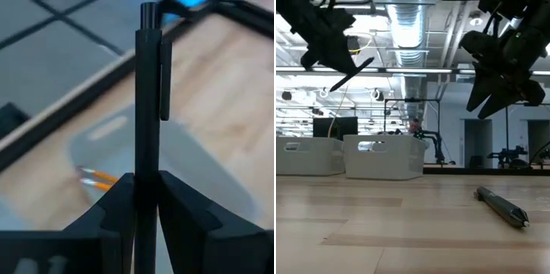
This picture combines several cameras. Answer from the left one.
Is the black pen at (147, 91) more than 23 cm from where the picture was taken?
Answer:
no
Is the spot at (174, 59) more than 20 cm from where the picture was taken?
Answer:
yes
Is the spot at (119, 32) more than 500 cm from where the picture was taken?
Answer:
no
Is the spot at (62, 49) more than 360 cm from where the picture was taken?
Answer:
no
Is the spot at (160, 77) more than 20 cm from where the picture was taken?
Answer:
no
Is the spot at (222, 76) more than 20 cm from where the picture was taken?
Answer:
yes
